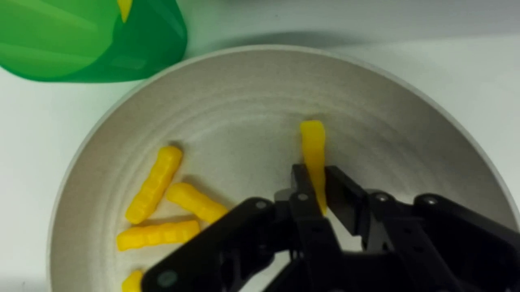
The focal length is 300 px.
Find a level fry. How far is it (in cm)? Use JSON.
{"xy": [158, 235], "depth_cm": 18.2}
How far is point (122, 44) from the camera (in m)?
0.116
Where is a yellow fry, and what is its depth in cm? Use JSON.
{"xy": [313, 140], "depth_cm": 16.9}
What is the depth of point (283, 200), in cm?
13.7
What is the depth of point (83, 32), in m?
0.174
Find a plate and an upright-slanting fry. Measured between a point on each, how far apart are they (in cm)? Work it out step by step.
Plate: pixel (252, 77), depth ~ 16.4 cm
Upright-slanting fry: pixel (154, 184), depth ~ 17.9 cm
Offset across the image ~ 8.5 cm
Depth offset = 17.9 - 16.4 = 1.5 cm
Distance = sqrt(offset across the image**2 + depth offset**2) = sqrt(8.5**2 + 1.5**2) = 8.6 cm
